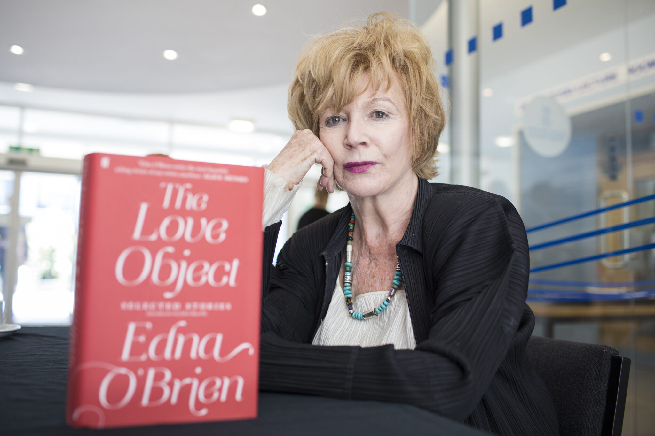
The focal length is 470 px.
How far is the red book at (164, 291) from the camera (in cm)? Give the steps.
Opposite edges: (164, 158), (164, 423)
Physical size ≈ 26.6 cm
Size in pixels = 423 − 158 = 265 px
Depth = focal length × physical size ÷ size in pixels = 470 × 26.6 ÷ 265 = 47.2 cm
